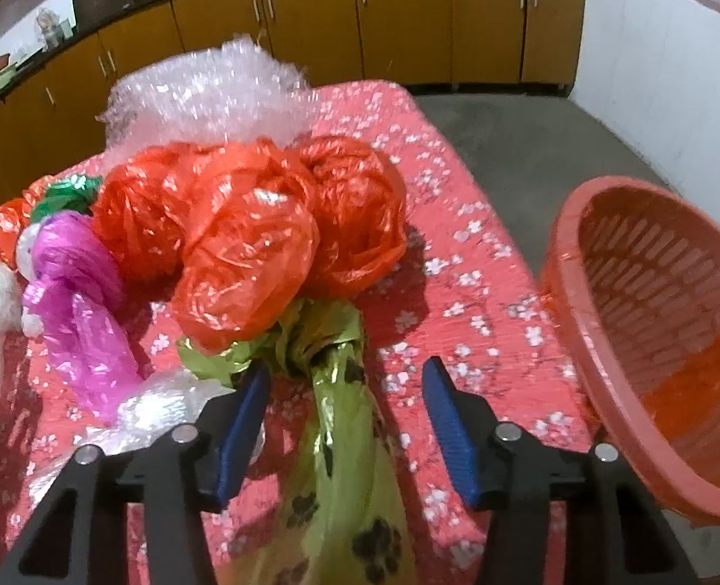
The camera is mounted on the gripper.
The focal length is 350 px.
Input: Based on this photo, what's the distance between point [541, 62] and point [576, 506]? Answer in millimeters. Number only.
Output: 1920
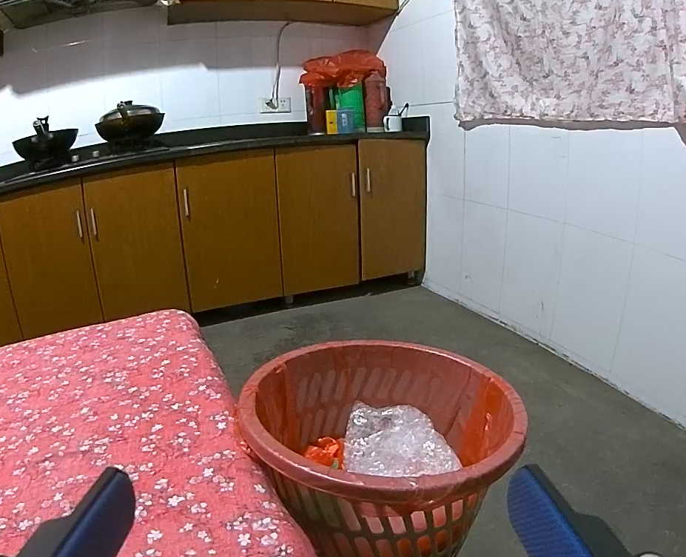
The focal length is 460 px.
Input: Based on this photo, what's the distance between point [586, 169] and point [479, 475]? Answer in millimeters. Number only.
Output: 1332
